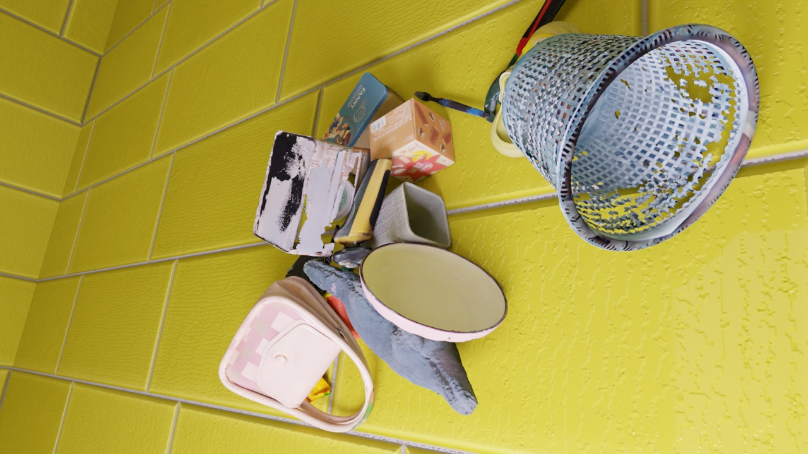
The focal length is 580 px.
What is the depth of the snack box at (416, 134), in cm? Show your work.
Opposite edges: (369, 139), (452, 139)
Actual size ≈ 12.9 cm
Size in pixels = 452 − 369 = 83 px
Distance from the camera = focal length × actual size ÷ size in pixels = 580 × 12.9 ÷ 83 = 90.1 cm
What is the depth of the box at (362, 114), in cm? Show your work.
Opposite edges: (376, 78), (329, 143)
Actual size ≈ 14.3 cm
Size in pixels = √((376 − 329)² + (143 − 78)²) = 80 px
Distance from the camera = focal length × actual size ÷ size in pixels = 580 × 14.3 ÷ 80 = 103.7 cm
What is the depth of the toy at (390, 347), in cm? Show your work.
Opposite edges: (305, 272), (474, 393)
Actual size ≈ 27.9 cm
Size in pixels = √((474 − 305)² + (393 − 272)²) = 208 px
Distance from the camera = focal length × actual size ÷ size in pixels = 580 × 27.9 ÷ 208 = 77.8 cm
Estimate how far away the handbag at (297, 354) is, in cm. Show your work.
Opposite edges: (235, 333), (373, 403)
Actual size ≈ 23.1 cm
Size in pixels = √((373 − 235)² + (403 − 333)²) = 155 px
Distance from the camera = focal length × actual size ÷ size in pixels = 580 × 23.1 ÷ 155 = 86.4 cm
